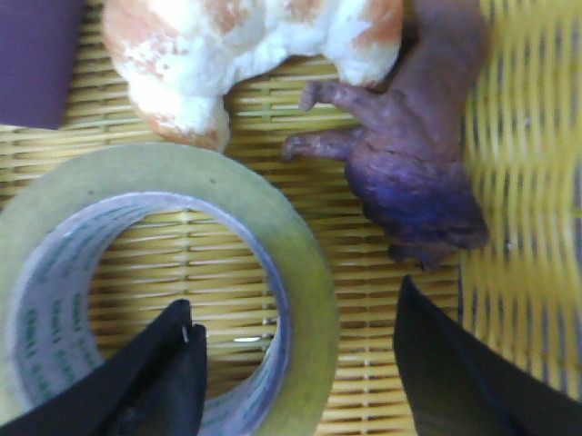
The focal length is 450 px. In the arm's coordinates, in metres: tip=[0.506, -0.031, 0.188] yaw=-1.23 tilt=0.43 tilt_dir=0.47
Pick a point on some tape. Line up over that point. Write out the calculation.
Tape: pixel (59, 226)
Spot straight below the gripper: (301, 320)
Error right in the image ≈ -0.070 m
Error up in the image ≈ 0.028 m
Image right, in the arm's axes = (cos(yaw), sin(yaw)) = (cos(-1.23), sin(-1.23)) = (0.334, -0.942)
Image up, in the arm's axes = (-sin(yaw), cos(yaw)) = (0.942, 0.334)
Move = error right · image right + error up · image up = -0.070 · (0.334, -0.942) + 0.028 · (0.942, 0.334) = (0.003, 0.075) m
Target = tip + move = (0.506, -0.031) + (0.003, 0.075) = (0.509, 0.044) m
Length of the move = √(0.003² + 0.075²) = 0.075 m
Lined up to begin with (within 0.02 m)? 0.075 ≥ 0.02, so no
